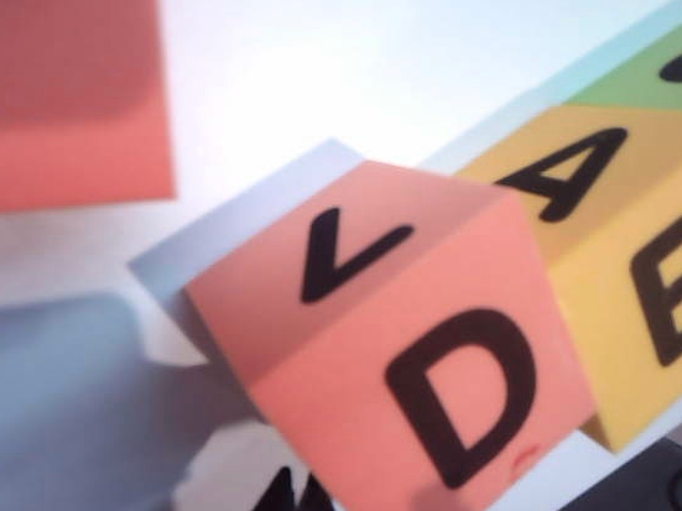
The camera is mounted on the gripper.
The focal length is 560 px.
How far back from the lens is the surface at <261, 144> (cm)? Looks like 12.2 centimeters.
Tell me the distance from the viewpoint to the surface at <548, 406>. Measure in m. Estimated at 0.099 meters.
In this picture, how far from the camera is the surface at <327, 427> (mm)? It's about 80 millimeters away.
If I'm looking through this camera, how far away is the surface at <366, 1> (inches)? Looks like 4.8 inches.
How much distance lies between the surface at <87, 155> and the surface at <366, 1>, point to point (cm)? I get 7.9 centimeters.
